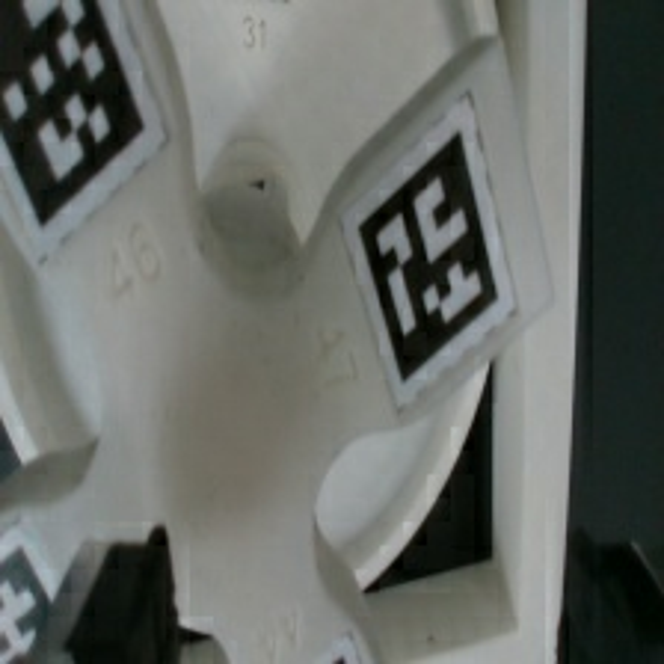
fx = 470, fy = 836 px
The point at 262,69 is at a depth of 6.9 in.
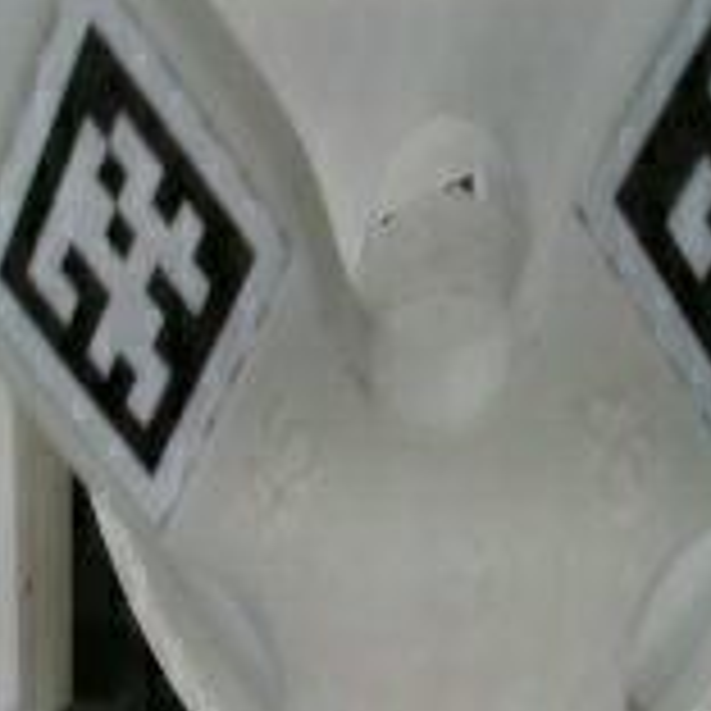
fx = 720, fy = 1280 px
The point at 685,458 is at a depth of 2.8 in.
